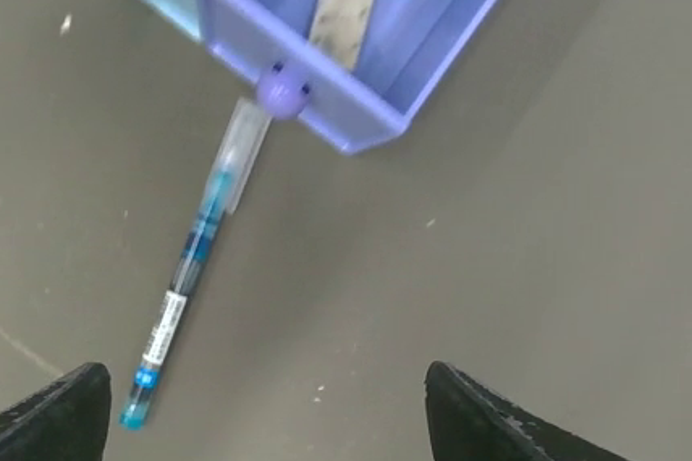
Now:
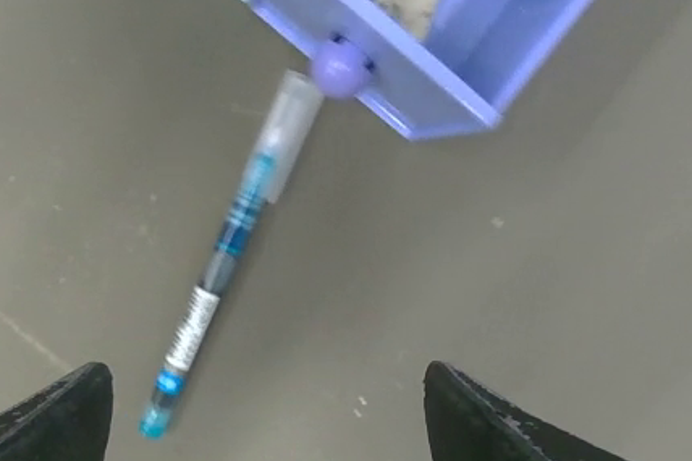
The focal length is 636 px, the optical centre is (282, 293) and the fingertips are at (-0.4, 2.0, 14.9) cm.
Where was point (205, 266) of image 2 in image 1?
[175, 272]
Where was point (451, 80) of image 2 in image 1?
[372, 97]
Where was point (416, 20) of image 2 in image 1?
[346, 51]
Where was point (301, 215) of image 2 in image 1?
[256, 223]
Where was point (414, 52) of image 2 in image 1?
[339, 76]
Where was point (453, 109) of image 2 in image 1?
[374, 121]
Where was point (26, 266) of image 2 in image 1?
[13, 279]
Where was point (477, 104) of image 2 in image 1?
[394, 115]
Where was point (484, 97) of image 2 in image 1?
[400, 110]
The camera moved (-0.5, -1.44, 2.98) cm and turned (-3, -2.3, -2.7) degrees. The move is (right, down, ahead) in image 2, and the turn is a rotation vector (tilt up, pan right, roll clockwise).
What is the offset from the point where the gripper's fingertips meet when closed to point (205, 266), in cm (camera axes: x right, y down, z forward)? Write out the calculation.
In image 1: (175, 272)
Lens distortion: small
Corrected for the turn = (175, 272) rotated by (3, 2.3, 2.7) degrees = (203, 234)
Parallax in y = 234 − 266 = -32 px
Pixels from centre = 234 − 293 = -59 px
Depth = (focal length × move down − pixels from centre × move ahead) / parallax = (636 × (-1.44) − (-59) × 2.98) / (-32) = (-915.84 − (-175.82)) / (-32) = -740.02 / (-32) = 23.1 cm
Right of the camera = (x − centre x) × depth / focal length = (205 − 282) × 23.1 / 636 = -2.8 cm
Down from the camera = (y − centre y) × depth / focal length = (266 − 293) × 23.1 / 636 = -1.0 cm
Offset = (right, down, depth) − fingertips = (-2.8, -1.0, 23.1) − (-0.4, 2.0, 14.9) = (-2.4, -3.0, 8.2) cm
Between the fingers? no
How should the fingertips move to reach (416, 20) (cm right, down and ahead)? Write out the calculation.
In image 1: (346, 51)
Lens distortion: small
Corrected for the turn = (346, 51) rotated by (3, 2.3, 2.7) degrees = (386, 15)
Parallax in x = 386 − 416 = -30 px
Pixels from centre = 386 − 282 = 104 px
Depth = (focal length × move right − pixels from centre × move ahead) / parallax = (636 × (-0.5) − 104 × 2.98) / (-30) = (-318 − 309.92) / (-30) = -627.92 / (-30) = 20.9 cm
Right of the camera = (x − centre x) × depth / focal length = (416 − 282) × 20.9 / 636 = 4.4 cm
Down from the camera = (y − centre y) × depth / focal length = (20 − 293) × 20.9 / 636 = -9.0 cm
Offset = (right, down, depth) − fingertips = (4.4, -9.0, 20.9) − (-0.4, 2.0, 14.9) = (4.8, -11.0, 6.0) cm
Between the fingers? no
